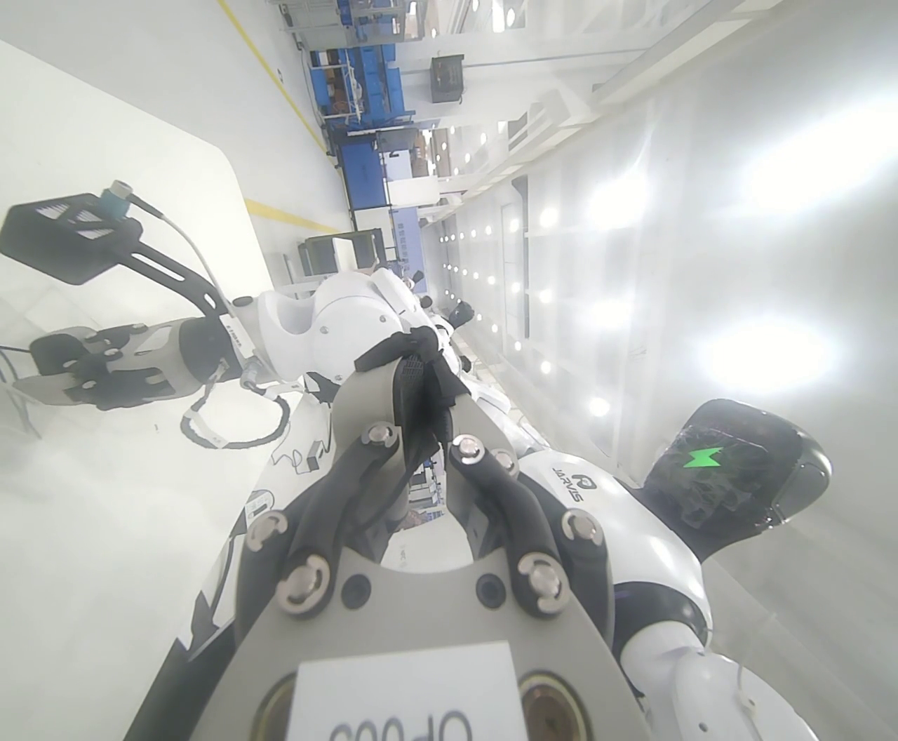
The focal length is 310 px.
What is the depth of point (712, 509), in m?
0.47
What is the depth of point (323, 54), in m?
4.32
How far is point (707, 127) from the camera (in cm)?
355.3
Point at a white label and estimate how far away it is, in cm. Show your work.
Position in the image: (406, 691)
Opposite edges: (292, 691), (518, 691)
Size in the image = 518 - 292 = 226 px
True size ~ 3.5 cm
Distance from the camera = focal length * true size / size in the image = 310 * 3.5 / 226 = 4.8 cm
